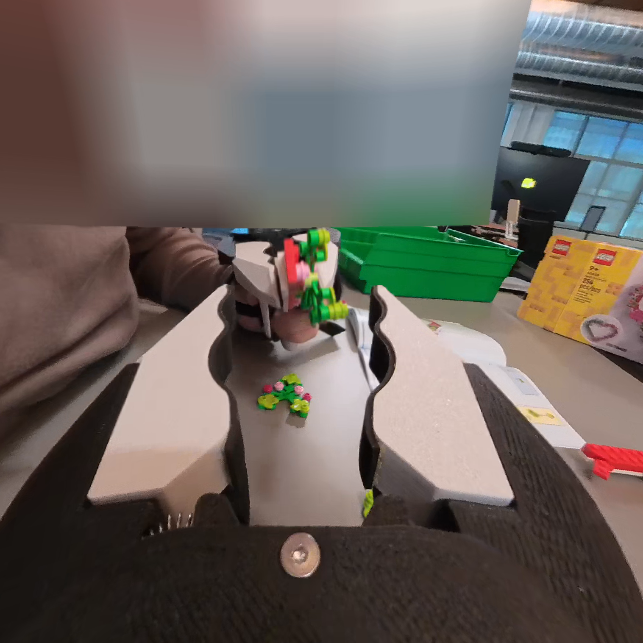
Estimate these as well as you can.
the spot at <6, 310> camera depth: 6 inches.
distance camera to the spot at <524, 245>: 100 inches.
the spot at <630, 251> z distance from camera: 19 inches.
